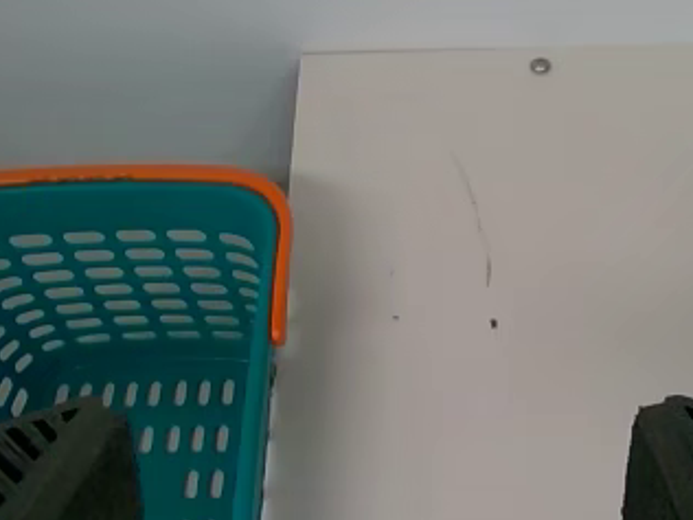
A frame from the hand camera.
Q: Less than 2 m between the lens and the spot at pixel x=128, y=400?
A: yep
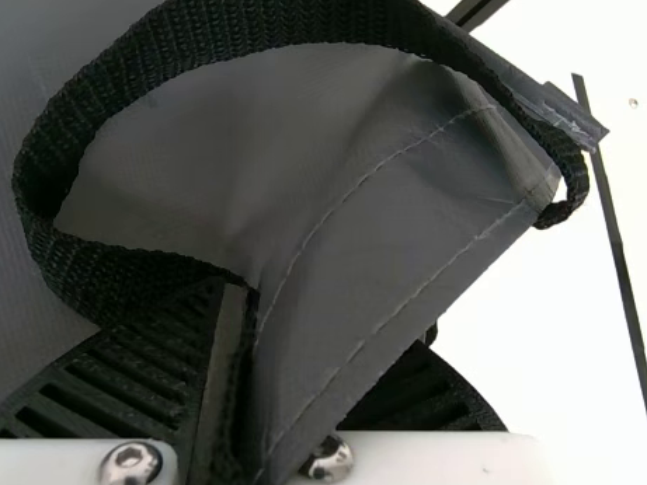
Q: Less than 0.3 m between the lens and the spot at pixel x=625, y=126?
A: nope
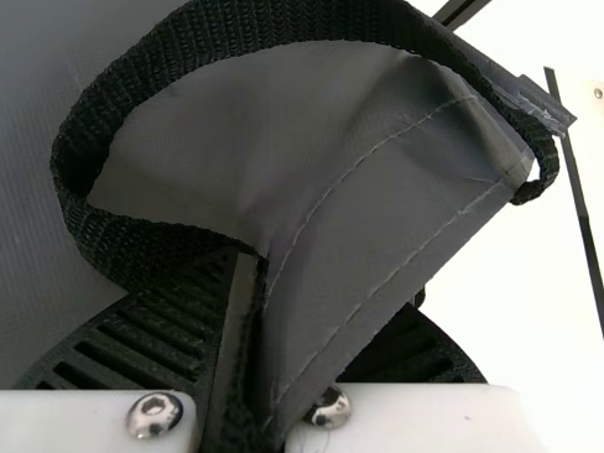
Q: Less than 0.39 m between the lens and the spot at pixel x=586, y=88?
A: nope
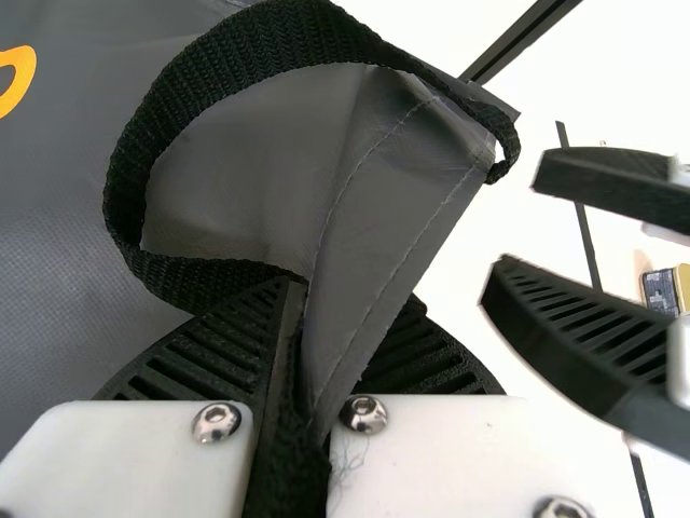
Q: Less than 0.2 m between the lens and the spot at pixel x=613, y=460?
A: nope
